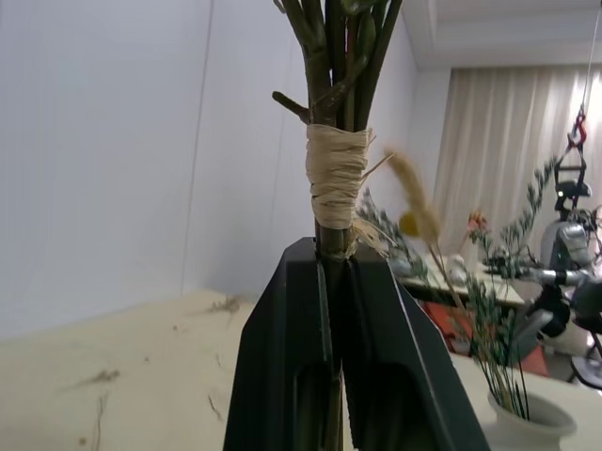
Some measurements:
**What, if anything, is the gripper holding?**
A bundle of plant stems

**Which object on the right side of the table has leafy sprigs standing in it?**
The white pot

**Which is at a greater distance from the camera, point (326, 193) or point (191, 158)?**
point (191, 158)

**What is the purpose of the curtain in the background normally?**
A curtain is normally used to cover a window and block light or provide privacy.

